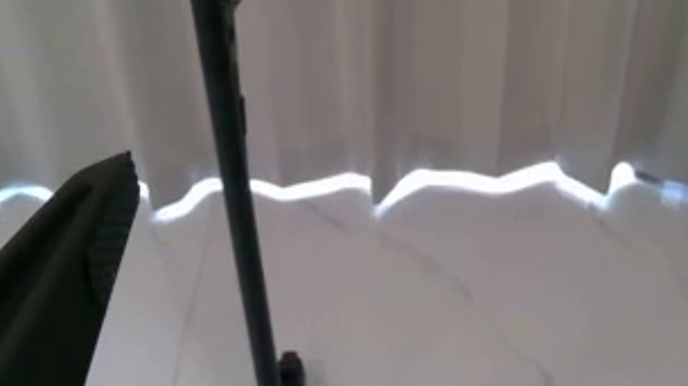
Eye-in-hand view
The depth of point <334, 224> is 1337 millimetres.
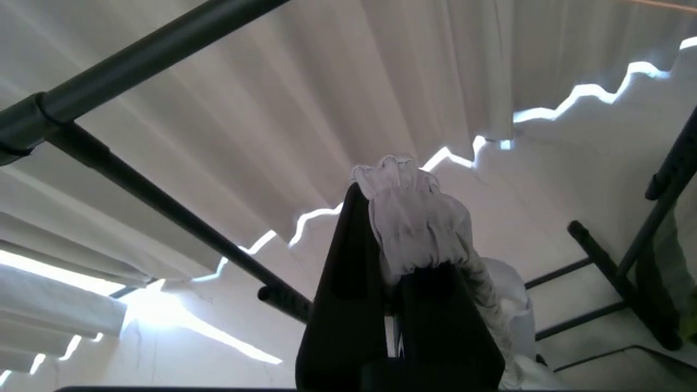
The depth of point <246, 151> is 1203 millimetres.
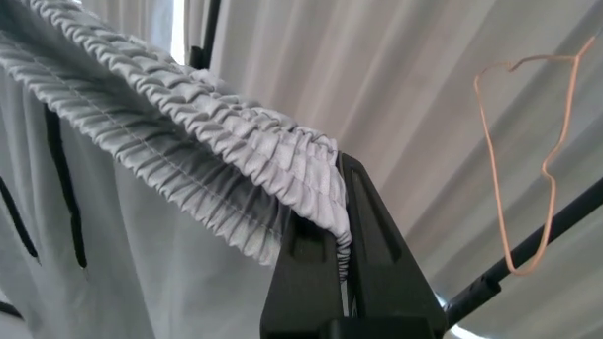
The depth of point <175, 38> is 1852 millimetres.
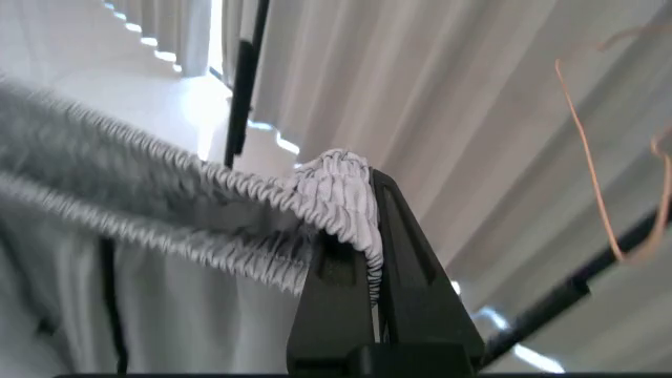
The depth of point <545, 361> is 1197 millimetres.
